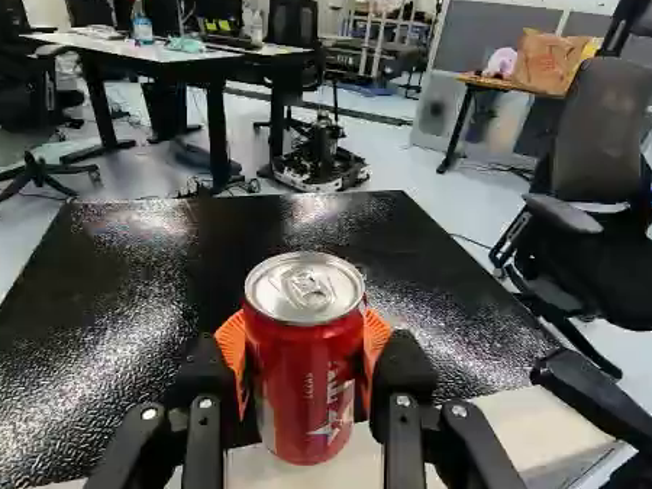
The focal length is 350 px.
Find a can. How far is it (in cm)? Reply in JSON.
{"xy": [306, 296], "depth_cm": 15.5}
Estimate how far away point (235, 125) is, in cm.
346.4
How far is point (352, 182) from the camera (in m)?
2.439
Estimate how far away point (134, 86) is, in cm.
444.5
